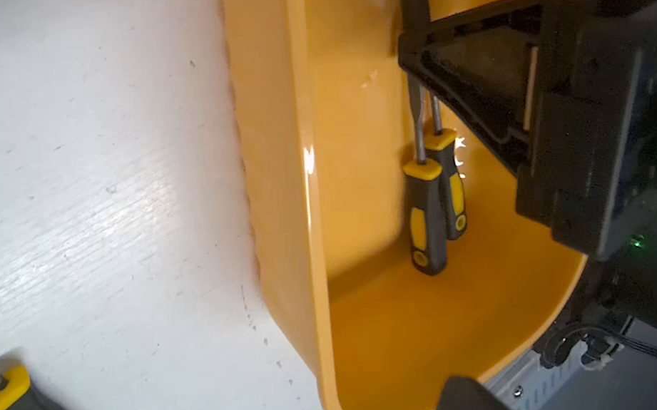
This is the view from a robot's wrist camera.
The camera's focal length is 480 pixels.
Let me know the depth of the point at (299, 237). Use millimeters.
162
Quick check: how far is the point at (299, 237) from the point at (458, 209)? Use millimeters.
144
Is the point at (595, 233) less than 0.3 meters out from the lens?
Yes.
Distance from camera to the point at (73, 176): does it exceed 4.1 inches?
Yes.
